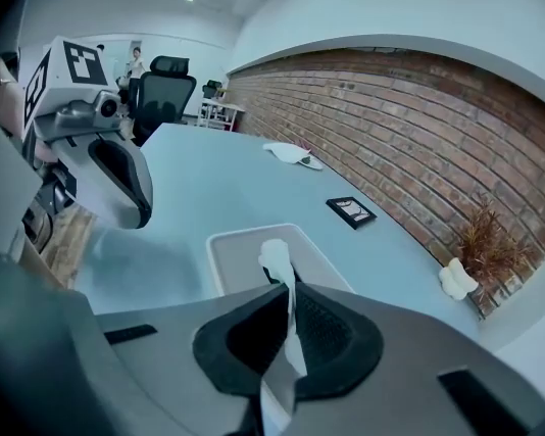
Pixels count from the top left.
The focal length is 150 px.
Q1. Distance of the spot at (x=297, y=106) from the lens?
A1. Roughly 96.9 centimetres.

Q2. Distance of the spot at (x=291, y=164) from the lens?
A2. Roughly 58.3 centimetres.

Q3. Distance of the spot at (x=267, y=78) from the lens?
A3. Roughly 136.3 centimetres.

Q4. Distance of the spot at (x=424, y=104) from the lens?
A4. Roughly 31.7 centimetres.

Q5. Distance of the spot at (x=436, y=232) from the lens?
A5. Roughly 35.5 centimetres.

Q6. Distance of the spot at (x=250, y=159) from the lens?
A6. Roughly 50.3 centimetres.

